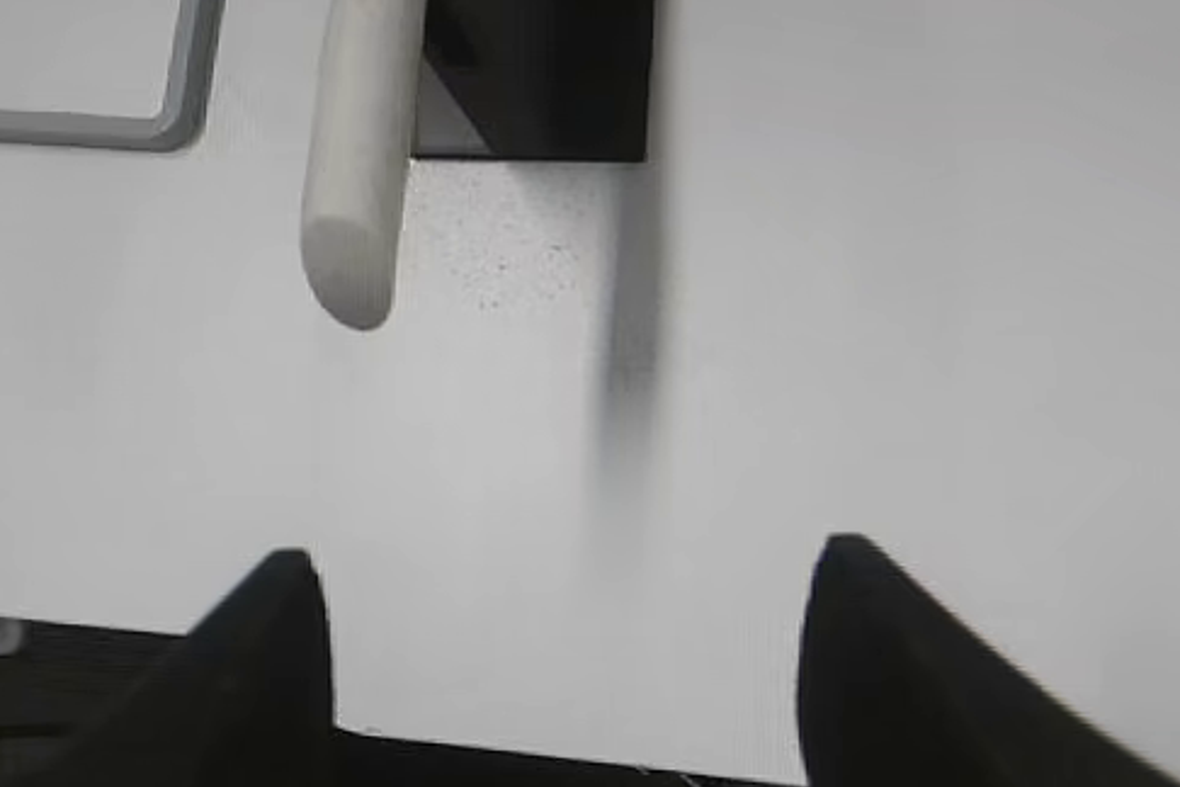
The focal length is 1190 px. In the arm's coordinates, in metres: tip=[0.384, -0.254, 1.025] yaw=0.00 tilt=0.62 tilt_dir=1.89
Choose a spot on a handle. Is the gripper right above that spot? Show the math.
Handle: pixel (362, 139)
Going straight down, the gripper lands at: (731, 587)
Gap right in the image: about -0.061 m
Gap up in the image: about 0.092 m
Image right, in the arm's axes = (cos(yaw), sin(yaw)) = (cos(0.00), sin(0.00)) = (1.000, 0.000)
Image up, in the arm's axes = (-sin(yaw), cos(yaw)) = (0.000, 1.000)
Move = gap right * image right + gap up * image up = -0.061 * (1.000, 0.000) + 0.092 * (0.000, 1.000) = (-0.061, 0.092) m
Goal = tip + move = (0.384, -0.254) + (-0.061, 0.092) = (0.323, -0.162) m
Distance to move = sqrt((-0.061)^2 + 0.092^2) = 0.110 m
Lined up (within 0.02 m)? 0.110 >= 0.02, so no
